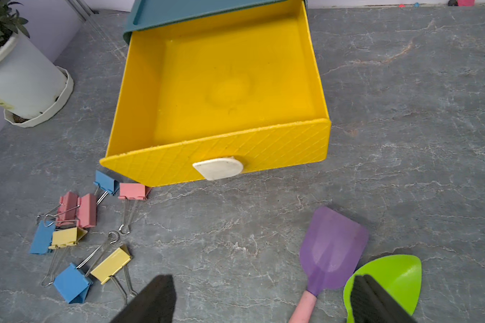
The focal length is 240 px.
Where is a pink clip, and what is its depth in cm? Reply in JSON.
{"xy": [133, 191], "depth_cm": 40.6}
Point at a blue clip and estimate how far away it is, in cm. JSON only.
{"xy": [44, 232], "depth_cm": 40.7}
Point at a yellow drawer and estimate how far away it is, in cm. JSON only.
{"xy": [221, 92], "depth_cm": 26.9}
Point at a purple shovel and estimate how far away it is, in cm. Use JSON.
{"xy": [336, 237], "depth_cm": 31.8}
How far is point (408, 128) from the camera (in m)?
0.386
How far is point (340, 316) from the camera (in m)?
0.295
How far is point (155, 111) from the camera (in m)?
0.266
